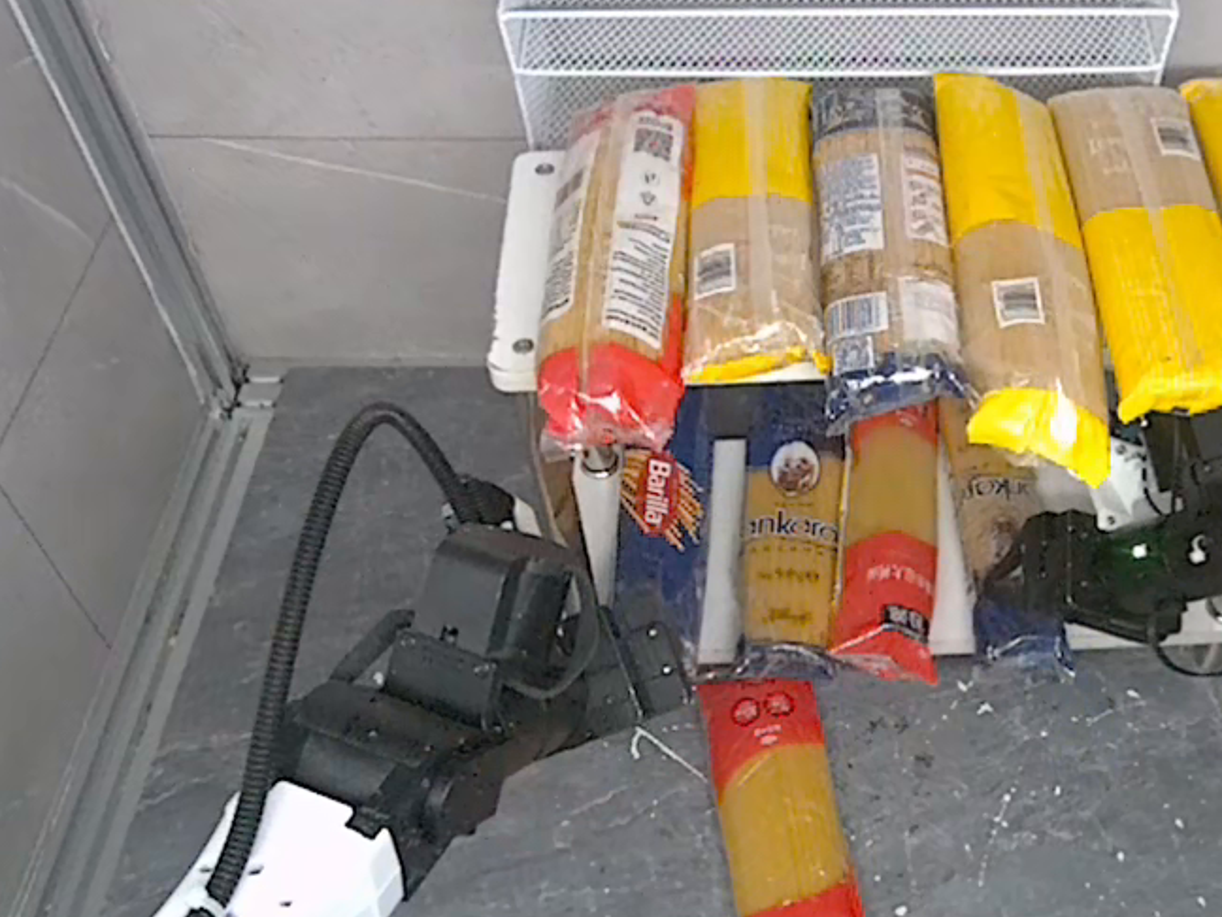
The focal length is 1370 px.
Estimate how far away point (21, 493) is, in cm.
96.6
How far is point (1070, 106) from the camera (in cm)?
86.6
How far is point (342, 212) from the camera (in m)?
1.124
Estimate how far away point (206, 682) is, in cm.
103.3
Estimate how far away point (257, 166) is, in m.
1.109
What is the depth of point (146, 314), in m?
1.168
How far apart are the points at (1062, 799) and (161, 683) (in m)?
0.680
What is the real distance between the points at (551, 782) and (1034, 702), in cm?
35.4
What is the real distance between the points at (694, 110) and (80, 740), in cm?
68.0
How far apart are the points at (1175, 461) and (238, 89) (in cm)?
75.6
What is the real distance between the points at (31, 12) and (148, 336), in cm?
29.9
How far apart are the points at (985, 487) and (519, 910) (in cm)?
44.3
